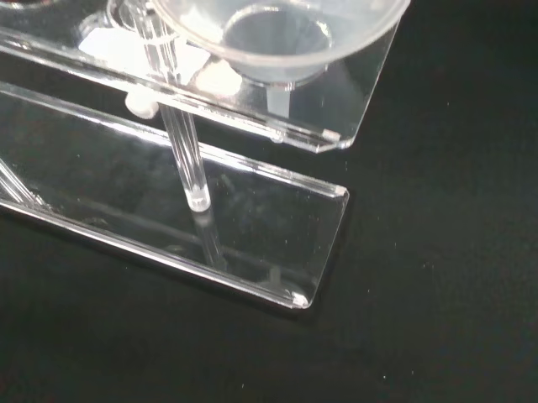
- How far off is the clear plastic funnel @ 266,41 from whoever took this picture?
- About 8.2 inches
